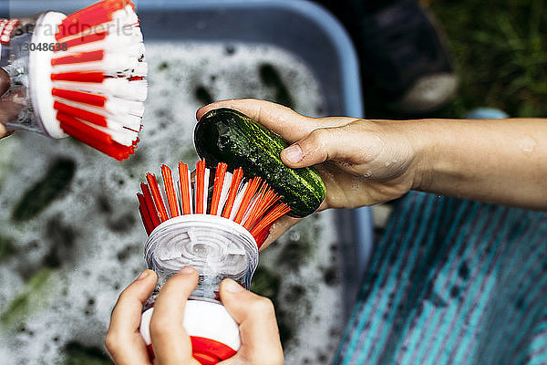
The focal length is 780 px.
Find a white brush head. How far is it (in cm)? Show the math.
Pixel: (44, 74)
Edge pixels: (44, 13), (49, 136)
Apparent span = sqrt((49 - 44)^2 + (136 - 13)^2) = 123 px
Actual span ≈ 5.8 cm
Depth = focal length * actual span / apparent span = 780 * 5.8 / 123 = 36.8 cm
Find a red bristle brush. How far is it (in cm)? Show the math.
Pixel: (221, 201)
Edge pixels: (137, 193), (288, 206)
Apparent span = sqrt((288 - 137)^2 + (206 - 193)^2) = 152 px
Actual span ≈ 7.5 cm
Depth = focal length * actual span / apparent span = 780 * 7.5 / 152 = 38.5 cm
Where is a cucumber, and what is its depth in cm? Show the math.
Pixel: (257, 158)
Edge pixels: (201, 119), (321, 202)
Apparent span = sqrt((321 - 201)^2 + (202 - 119)^2) = 146 px
Actual span ≈ 7.4 cm
Depth = focal length * actual span / apparent span = 780 * 7.4 / 146 = 39.5 cm
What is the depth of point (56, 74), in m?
0.366
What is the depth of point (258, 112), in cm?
44.6
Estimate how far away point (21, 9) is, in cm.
55.4
